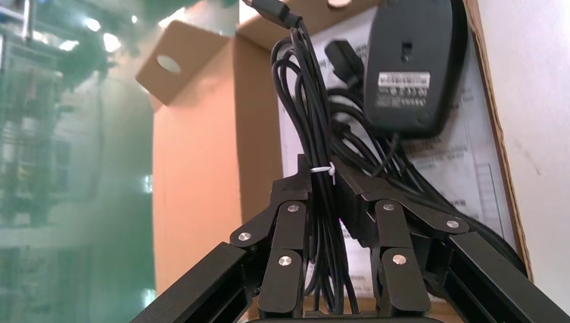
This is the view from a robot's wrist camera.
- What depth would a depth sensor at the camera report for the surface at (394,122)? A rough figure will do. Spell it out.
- twenty-one centimetres
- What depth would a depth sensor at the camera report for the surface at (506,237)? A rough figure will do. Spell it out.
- twenty centimetres
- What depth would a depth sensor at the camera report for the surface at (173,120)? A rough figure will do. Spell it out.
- thirty-eight centimetres
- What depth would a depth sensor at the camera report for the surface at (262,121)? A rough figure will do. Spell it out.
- thirty-one centimetres
